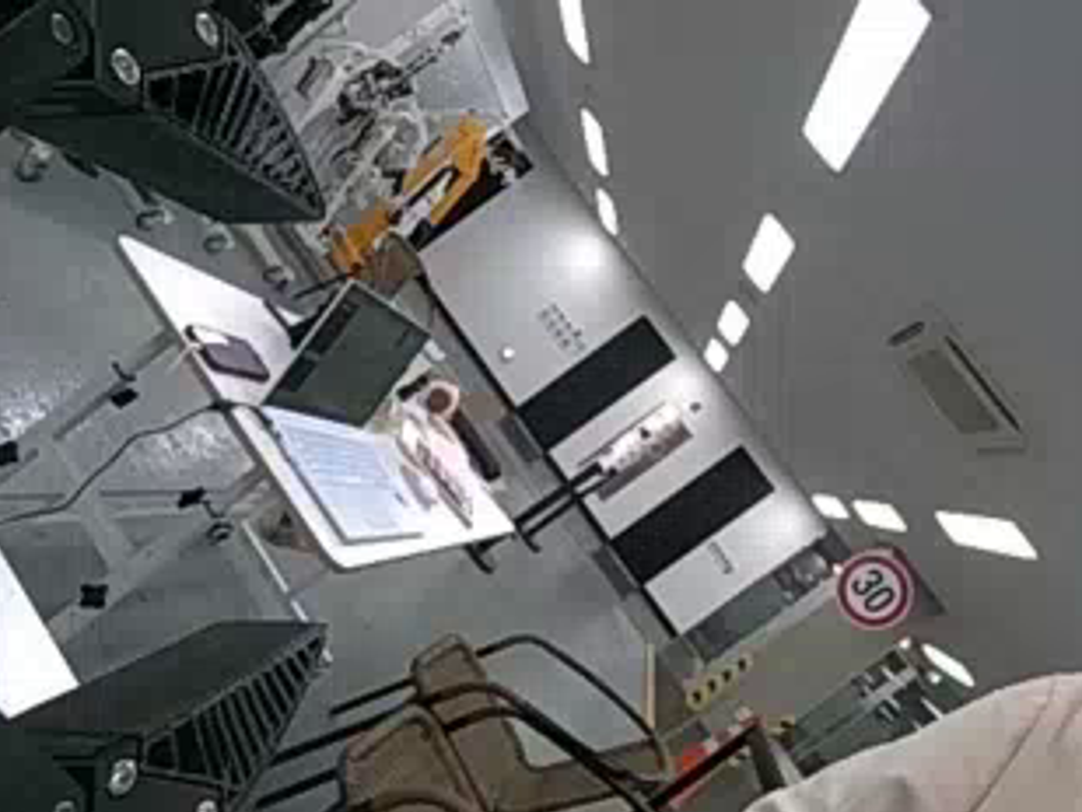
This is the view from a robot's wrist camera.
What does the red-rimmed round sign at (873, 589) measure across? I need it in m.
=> About 0.467 m
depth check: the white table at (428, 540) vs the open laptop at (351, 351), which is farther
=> The white table
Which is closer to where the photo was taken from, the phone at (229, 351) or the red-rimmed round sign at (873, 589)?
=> The phone
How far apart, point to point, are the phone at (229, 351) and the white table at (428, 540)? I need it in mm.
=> About 493 mm
